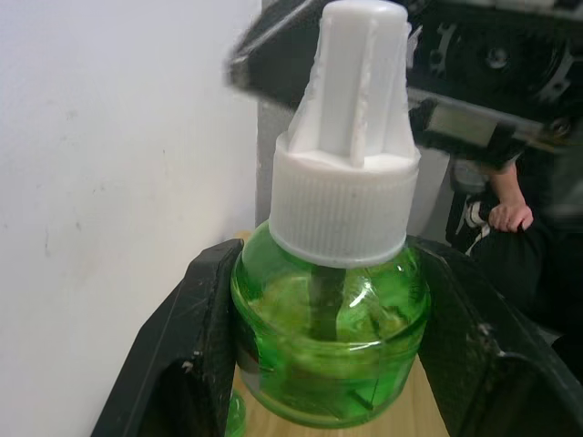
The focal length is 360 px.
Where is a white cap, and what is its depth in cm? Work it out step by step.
Position in the image: (347, 158)
Edge pixels: (290, 125), (413, 140)
Size in the image = sqrt((413 - 290)^2 + (140 - 125)^2) = 124 px
Actual size: about 2.2 cm
Distance = focal length * actual size / size in the image = 360 * 2.2 / 124 = 6.4 cm
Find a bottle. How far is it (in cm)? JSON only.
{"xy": [331, 293], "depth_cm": 6.6}
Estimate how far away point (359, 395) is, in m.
0.071
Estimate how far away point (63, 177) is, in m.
0.237
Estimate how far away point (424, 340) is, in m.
0.076
